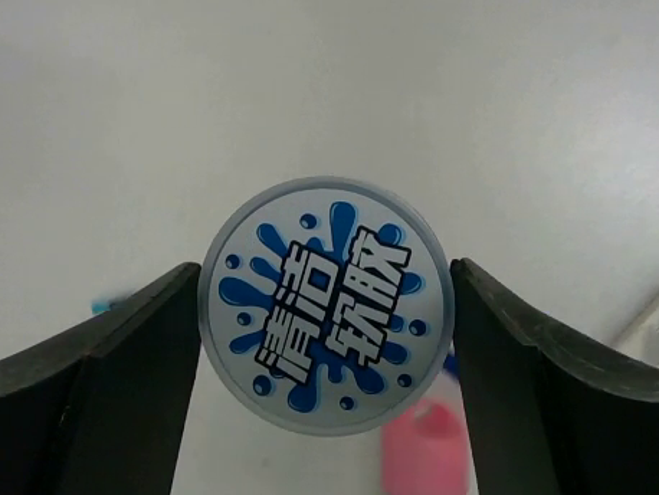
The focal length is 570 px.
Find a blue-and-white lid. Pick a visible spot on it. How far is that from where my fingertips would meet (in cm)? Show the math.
Where the fingertips would meet: pixel (328, 273), depth ≈ 14.9 cm
Blue-and-white lid: pixel (327, 292), depth ≈ 13.9 cm
Ahead = object depth - fingertip depth = 13.9 - 14.9 = -1.0 cm
Right of the fingertips ≈ 0.0 cm
Down from the fingertips ≈ 0.3 cm
Straight-line distance = √(ahead² + right² + down²) = √((-1.0)² + 0.0² + 0.3²) = 1.0 cm
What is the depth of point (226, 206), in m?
0.336
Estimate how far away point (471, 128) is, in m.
0.304
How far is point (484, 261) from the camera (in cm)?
29.4
